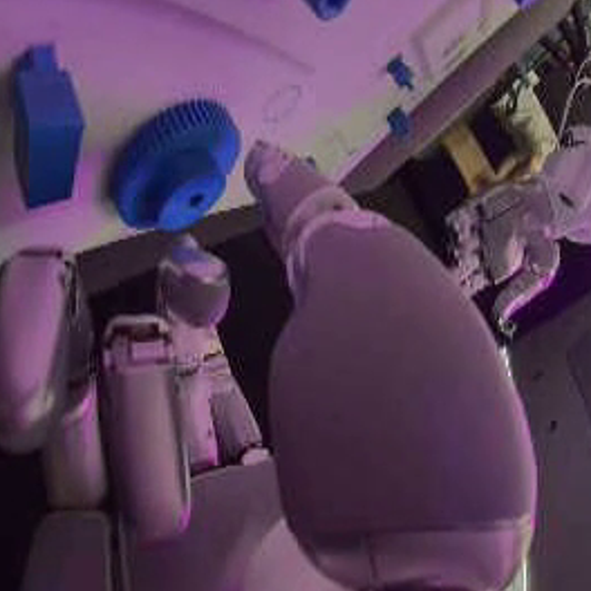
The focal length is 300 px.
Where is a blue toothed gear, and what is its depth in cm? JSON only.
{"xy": [177, 164], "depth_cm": 11.1}
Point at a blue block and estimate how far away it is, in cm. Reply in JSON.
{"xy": [50, 124], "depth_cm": 5.0}
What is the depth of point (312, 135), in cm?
21.2
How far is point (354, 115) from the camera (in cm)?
22.9
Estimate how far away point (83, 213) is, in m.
0.119
